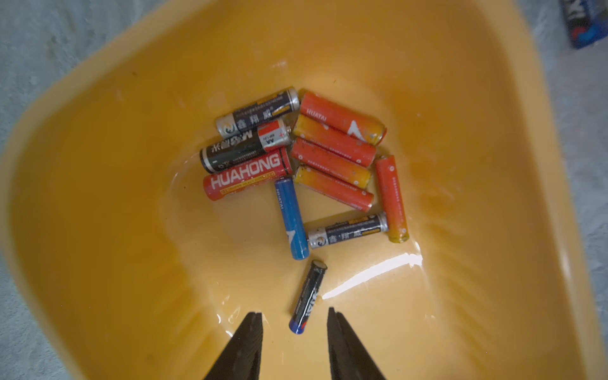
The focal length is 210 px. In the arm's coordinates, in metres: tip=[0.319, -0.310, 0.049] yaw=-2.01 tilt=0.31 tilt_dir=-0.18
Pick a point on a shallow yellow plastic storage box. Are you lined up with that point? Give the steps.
Shallow yellow plastic storage box: pixel (144, 267)
Where the gripper would land: (301, 278)
Offset right in the picture: about -0.080 m
Offset up in the picture: about 0.014 m
Picture right, in the arm's axes = (cos(yaw), sin(yaw)) = (cos(-2.01), sin(-2.01)) = (-0.425, -0.905)
Picture up, in the arm's axes = (-sin(yaw), cos(yaw)) = (0.905, -0.425)
Move = offset right * picture right + offset up * picture up = -0.080 * (-0.425, -0.905) + 0.014 * (0.905, -0.425) = (0.047, 0.066) m
Target = tip + move = (0.319, -0.310) + (0.047, 0.066) = (0.366, -0.244) m
Length of the move = sqrt(0.047^2 + 0.066^2) = 0.081 m
Lined up (within 0.02 m)? 0.081 >= 0.02, so no
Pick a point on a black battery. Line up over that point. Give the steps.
Black battery: pixel (315, 275)
Where the gripper would land: (301, 278)
Offset right in the picture: about 0.008 m
Offset up in the picture: about 0.004 m
Picture right, in the arm's axes = (cos(yaw), sin(yaw)) = (cos(-2.01), sin(-2.01)) = (-0.425, -0.905)
Picture up, in the arm's axes = (-sin(yaw), cos(yaw)) = (0.905, -0.425)
Move = offset right * picture right + offset up * picture up = 0.008 * (-0.425, -0.905) + 0.004 * (0.905, -0.425) = (0.000, -0.009) m
Target = tip + move = (0.319, -0.310) + (0.000, -0.009) = (0.319, -0.319) m
Length of the move = sqrt(0.000^2 + (-0.009)^2) = 0.009 m
Already lined up (within 0.02 m)? 0.009 < 0.02, so yes
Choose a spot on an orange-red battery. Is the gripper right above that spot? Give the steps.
Orange-red battery: pixel (385, 162)
Where the gripper would land: (301, 278)
Offset right in the picture: about 0.042 m
Offset up in the picture: about 0.063 m
Picture right, in the arm's axes = (cos(yaw), sin(yaw)) = (cos(-2.01), sin(-2.01)) = (-0.425, -0.905)
Picture up, in the arm's axes = (-sin(yaw), cos(yaw)) = (0.905, -0.425)
Move = offset right * picture right + offset up * picture up = 0.042 * (-0.425, -0.905) + 0.063 * (0.905, -0.425) = (0.039, -0.065) m
Target = tip + move = (0.319, -0.310) + (0.039, -0.065) = (0.358, -0.375) m
Length of the move = sqrt(0.039^2 + (-0.065)^2) = 0.076 m
Lined up (within 0.02 m)? 0.076 >= 0.02, so no
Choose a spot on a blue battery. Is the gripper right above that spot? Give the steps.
Blue battery: pixel (283, 185)
Where the gripper would land: (301, 278)
Offset right in the picture: about -0.009 m
Offset up in the picture: about 0.052 m
Picture right, in the arm's axes = (cos(yaw), sin(yaw)) = (cos(-2.01), sin(-2.01)) = (-0.425, -0.905)
Picture up, in the arm's axes = (-sin(yaw), cos(yaw)) = (0.905, -0.425)
Move = offset right * picture right + offset up * picture up = -0.009 * (-0.425, -0.905) + 0.052 * (0.905, -0.425) = (0.051, -0.014) m
Target = tip + move = (0.319, -0.310) + (0.051, -0.014) = (0.370, -0.324) m
Length of the move = sqrt(0.051^2 + (-0.014)^2) = 0.053 m
Lined up (within 0.02 m)? 0.053 >= 0.02, so no
